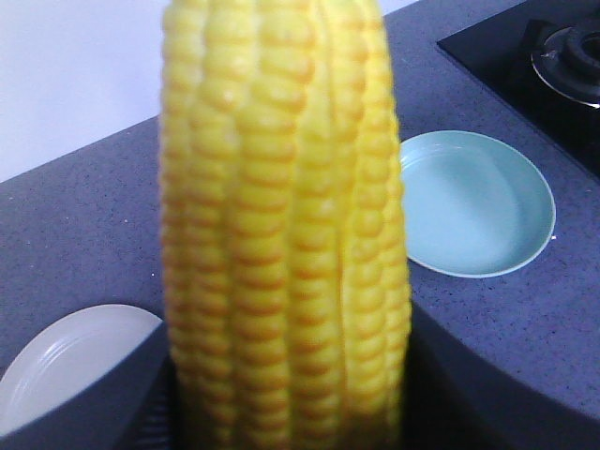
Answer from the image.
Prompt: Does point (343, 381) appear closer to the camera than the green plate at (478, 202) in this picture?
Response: yes

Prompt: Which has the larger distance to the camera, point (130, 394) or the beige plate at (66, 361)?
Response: The beige plate at (66, 361).

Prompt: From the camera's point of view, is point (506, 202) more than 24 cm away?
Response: yes

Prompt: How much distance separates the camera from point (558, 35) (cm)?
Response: The camera is 62.9 cm from point (558, 35).

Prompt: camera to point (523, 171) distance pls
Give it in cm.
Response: Approximately 51.7 cm.

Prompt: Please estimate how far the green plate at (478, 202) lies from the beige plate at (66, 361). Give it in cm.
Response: I get 45.6 cm.

